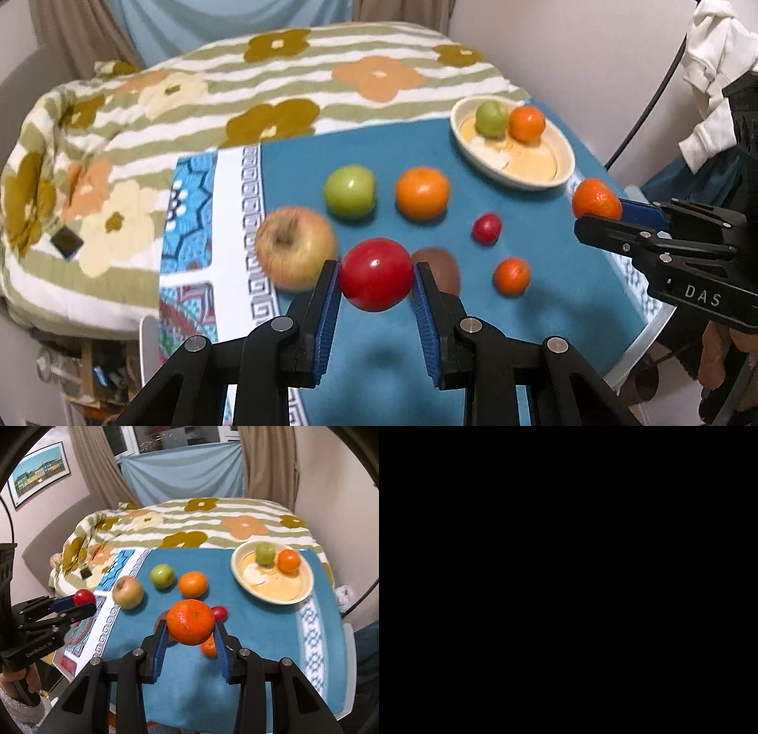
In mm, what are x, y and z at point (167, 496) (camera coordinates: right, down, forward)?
(-257, -1031, 1392)

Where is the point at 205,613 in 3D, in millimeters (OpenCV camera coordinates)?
(12, 21, 113)

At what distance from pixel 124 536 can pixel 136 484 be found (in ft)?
2.887

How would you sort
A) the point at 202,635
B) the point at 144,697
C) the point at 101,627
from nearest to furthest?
the point at 202,635, the point at 144,697, the point at 101,627

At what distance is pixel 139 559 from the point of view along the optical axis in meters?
0.418

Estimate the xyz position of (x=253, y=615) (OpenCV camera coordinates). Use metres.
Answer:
(0.119, 0.053, 0.253)

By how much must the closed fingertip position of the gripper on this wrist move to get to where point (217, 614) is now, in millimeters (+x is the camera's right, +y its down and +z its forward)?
(45, 9, 114)

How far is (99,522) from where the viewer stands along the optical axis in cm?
104.1

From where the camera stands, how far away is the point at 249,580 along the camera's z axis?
298mm

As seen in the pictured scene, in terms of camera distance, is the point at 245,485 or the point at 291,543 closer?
the point at 291,543

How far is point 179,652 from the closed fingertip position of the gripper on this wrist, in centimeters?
13.1

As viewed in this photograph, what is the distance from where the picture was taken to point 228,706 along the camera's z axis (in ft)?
0.529

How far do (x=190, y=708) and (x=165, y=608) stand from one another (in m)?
0.202

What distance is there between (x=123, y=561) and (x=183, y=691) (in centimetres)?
40.0

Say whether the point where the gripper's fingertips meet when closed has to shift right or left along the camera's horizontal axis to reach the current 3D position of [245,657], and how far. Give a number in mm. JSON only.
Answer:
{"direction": "right", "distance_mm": 30}

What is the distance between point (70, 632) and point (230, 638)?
0.409 meters

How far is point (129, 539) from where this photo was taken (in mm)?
906

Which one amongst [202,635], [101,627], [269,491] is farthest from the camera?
[269,491]

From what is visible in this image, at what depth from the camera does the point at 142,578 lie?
0.365m

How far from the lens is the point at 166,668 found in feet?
0.717

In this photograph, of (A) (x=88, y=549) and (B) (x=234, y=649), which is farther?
(A) (x=88, y=549)

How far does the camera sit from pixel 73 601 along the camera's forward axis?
150 millimetres

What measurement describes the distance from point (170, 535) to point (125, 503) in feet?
3.752

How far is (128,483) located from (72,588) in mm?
1348

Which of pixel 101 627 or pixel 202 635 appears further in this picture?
pixel 101 627

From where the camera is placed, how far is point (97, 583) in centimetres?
66.4

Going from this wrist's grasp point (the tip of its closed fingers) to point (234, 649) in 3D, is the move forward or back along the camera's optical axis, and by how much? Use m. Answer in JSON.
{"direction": "back", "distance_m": 0.048}
